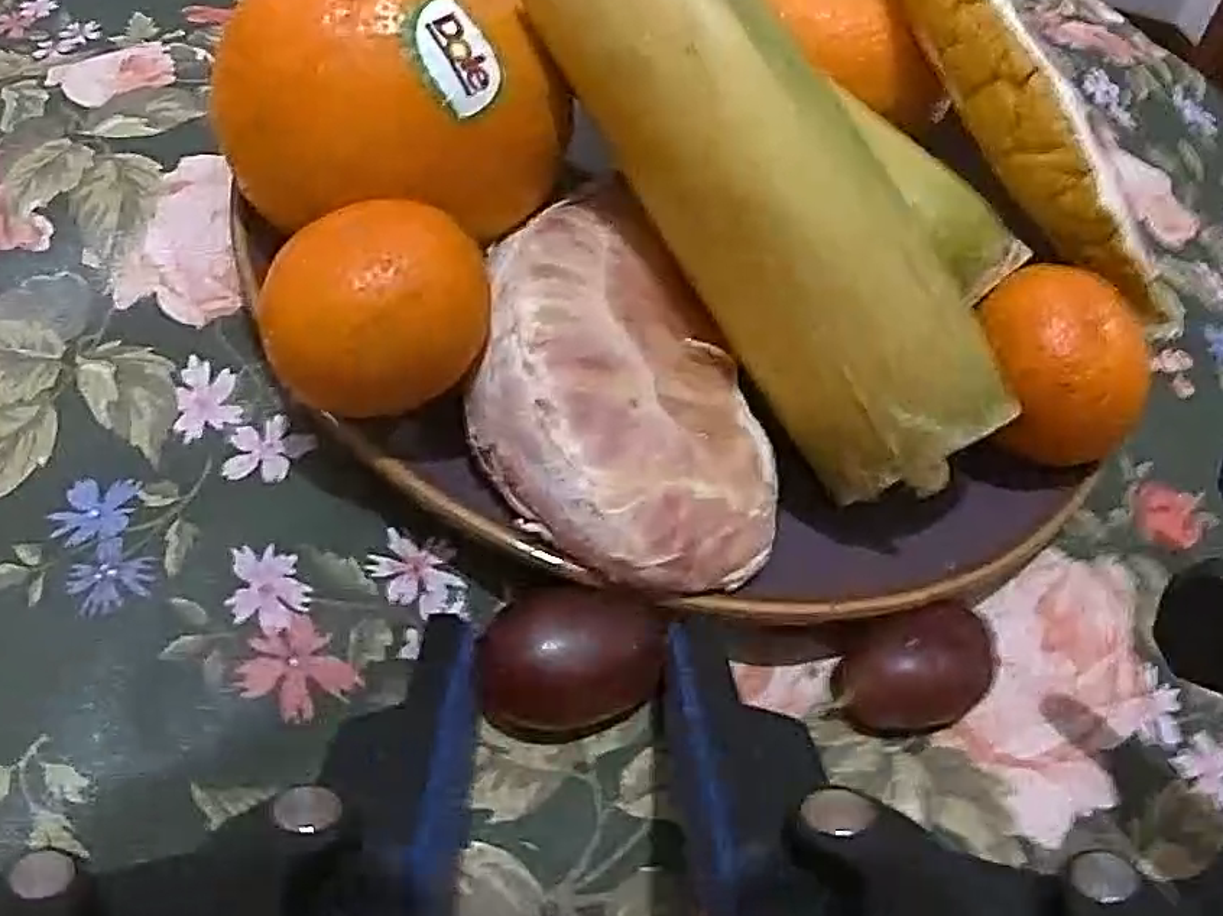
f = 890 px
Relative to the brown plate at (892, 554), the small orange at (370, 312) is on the left in the image.
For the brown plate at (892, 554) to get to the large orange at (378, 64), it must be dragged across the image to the left.
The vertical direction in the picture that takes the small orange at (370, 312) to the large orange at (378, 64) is up.
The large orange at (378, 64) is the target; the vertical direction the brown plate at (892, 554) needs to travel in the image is up.
